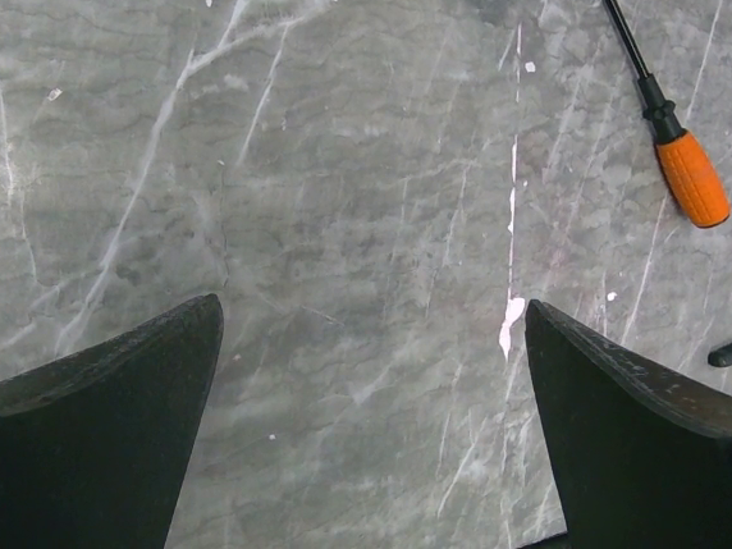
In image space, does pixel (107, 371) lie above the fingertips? No
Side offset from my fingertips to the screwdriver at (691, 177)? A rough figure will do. Right by 19 cm
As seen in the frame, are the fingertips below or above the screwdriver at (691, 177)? Below
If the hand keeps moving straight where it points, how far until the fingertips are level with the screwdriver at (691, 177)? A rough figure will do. 17 cm
